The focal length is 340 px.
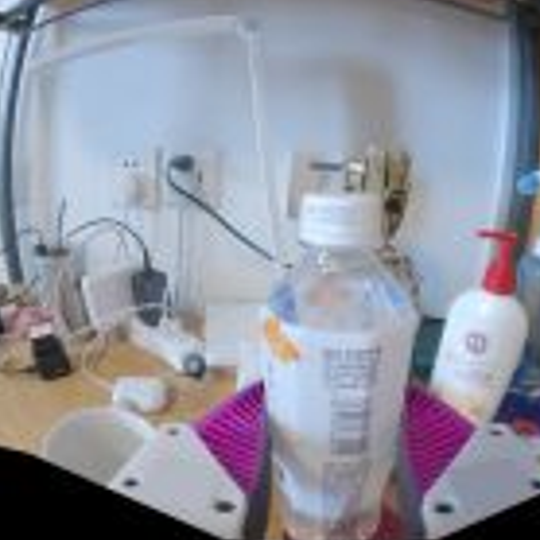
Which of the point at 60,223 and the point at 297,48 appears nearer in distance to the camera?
the point at 297,48

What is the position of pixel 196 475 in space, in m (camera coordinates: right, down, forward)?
(-0.022, 0.055, 0.077)

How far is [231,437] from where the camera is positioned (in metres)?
0.098

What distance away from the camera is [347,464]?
100mm

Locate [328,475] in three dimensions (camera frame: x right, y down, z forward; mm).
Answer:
(17, 73, 103)

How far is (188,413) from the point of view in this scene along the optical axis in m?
0.310

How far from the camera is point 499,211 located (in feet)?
1.412

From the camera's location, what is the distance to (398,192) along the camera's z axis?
0.281 meters

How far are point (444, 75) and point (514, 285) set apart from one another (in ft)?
1.090

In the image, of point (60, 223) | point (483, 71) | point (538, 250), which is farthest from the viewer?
point (60, 223)

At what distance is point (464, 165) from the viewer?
1.364 feet

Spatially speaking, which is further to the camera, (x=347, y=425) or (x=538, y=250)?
(x=538, y=250)

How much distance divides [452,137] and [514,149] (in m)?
0.106

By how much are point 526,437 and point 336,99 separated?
1.482ft

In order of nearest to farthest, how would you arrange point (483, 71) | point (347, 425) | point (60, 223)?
point (347, 425) < point (483, 71) < point (60, 223)

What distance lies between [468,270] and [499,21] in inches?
16.70

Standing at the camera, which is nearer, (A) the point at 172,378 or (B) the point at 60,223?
(A) the point at 172,378

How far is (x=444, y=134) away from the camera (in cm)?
40.4

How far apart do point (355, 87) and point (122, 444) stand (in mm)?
465

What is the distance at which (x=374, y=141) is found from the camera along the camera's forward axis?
1.363 feet

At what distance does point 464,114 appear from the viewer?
39.2 cm

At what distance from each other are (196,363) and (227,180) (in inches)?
9.33

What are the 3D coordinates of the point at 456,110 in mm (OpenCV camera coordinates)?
(258, -227, 391)
